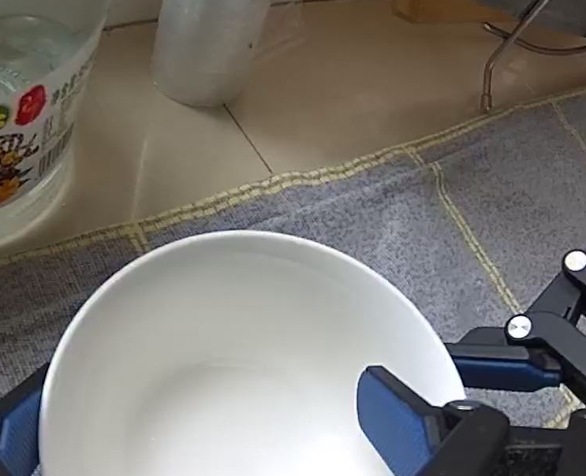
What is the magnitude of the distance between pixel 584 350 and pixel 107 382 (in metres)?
0.124

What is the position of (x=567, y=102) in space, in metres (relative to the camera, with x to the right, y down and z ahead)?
(0.196, -0.093, 0.376)

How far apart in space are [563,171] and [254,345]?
248 mm

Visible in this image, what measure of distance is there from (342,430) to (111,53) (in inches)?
8.16

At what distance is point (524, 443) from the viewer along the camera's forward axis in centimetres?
9.7

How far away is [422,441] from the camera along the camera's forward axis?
0.352 feet

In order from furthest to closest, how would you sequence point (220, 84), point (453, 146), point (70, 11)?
point (453, 146) > point (220, 84) > point (70, 11)

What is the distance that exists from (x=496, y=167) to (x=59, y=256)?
0.741ft

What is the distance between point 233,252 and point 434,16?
18.0 centimetres

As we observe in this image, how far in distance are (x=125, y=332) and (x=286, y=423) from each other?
52 millimetres

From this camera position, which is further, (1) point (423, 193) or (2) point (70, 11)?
(1) point (423, 193)

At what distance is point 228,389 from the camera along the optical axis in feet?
0.515

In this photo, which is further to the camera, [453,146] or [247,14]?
[453,146]

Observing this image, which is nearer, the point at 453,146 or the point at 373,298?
the point at 373,298

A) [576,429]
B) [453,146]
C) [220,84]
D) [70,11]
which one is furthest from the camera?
[453,146]

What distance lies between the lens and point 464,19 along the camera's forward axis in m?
0.281

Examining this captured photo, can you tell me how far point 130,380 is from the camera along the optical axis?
14.1 centimetres

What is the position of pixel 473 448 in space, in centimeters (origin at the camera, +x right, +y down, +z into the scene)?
(3.0, 3.3, 8.7)

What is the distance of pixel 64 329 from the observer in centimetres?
18.2

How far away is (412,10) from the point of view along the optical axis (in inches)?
10.17

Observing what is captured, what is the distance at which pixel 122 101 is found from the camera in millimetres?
251

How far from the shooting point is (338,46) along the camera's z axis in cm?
32.6

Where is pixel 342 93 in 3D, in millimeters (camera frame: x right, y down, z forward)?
(27, -75, 301)
